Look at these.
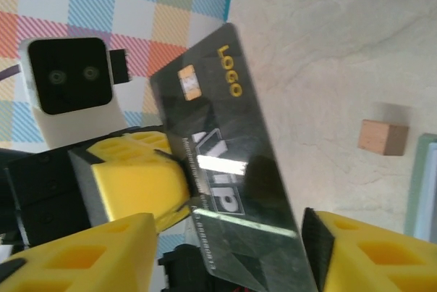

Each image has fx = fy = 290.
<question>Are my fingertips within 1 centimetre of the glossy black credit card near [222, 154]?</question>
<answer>no</answer>
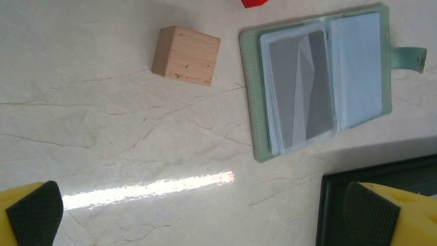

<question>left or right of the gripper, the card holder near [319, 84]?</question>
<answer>right</answer>
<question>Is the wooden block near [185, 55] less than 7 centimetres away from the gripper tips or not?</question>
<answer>no</answer>
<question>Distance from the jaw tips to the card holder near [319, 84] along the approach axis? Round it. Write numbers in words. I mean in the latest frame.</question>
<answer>fifteen centimetres</answer>
